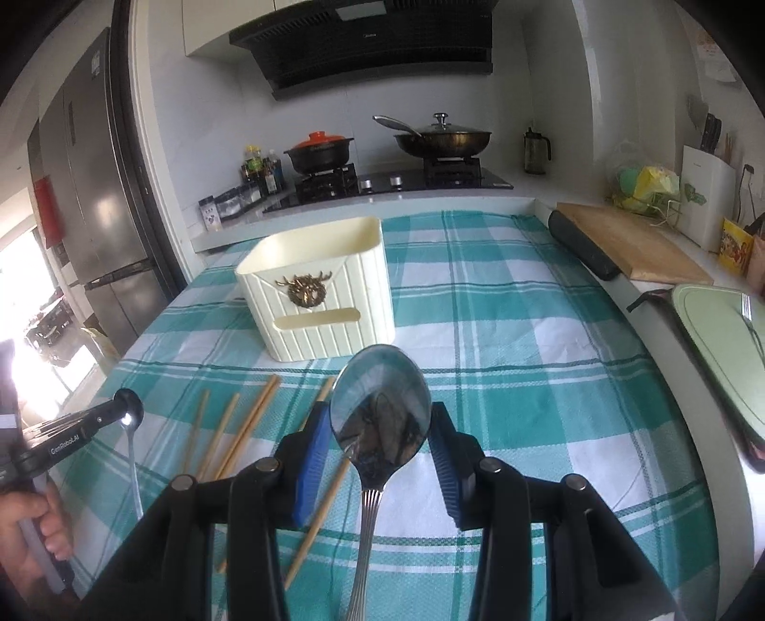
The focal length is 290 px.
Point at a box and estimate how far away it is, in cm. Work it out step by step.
Pixel: (321, 292)
Endpoints: (248, 304), (389, 280)
Size in pixels = sqrt((389 - 248)^2 + (304 - 280)^2) = 143 px
Actual size: about 15.2 cm
Distance from the camera = focal length * actual size / size in pixels = 290 * 15.2 / 143 = 30.8 cm
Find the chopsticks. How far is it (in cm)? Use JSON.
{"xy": [249, 421], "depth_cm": 27.2}
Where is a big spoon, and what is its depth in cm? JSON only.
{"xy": [380, 406], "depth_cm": 10.9}
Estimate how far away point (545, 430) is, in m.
0.221
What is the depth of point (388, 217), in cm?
69.4
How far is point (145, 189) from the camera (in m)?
0.607
